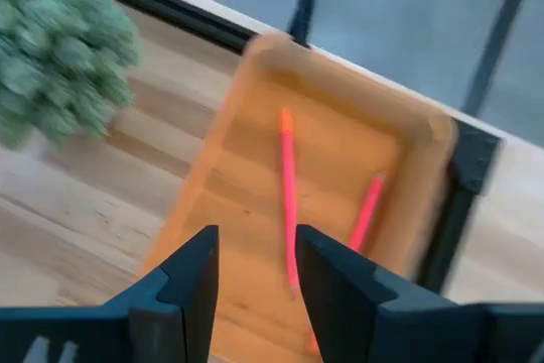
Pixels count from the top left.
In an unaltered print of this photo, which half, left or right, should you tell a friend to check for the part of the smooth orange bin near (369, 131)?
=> right
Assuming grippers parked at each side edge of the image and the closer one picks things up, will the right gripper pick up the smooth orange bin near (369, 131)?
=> yes
